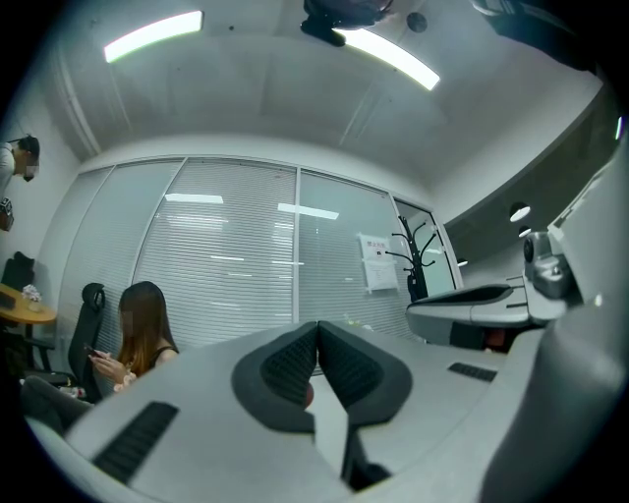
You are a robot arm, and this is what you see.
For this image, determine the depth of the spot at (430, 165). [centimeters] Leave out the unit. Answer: 201.3
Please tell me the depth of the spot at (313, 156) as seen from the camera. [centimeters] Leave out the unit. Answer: 135.9
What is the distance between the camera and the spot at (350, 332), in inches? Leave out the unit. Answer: 3.5
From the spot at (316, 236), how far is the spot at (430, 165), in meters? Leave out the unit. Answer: 2.685
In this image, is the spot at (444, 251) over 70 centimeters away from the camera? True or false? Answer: true
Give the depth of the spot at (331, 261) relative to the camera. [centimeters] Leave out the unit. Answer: 99.2
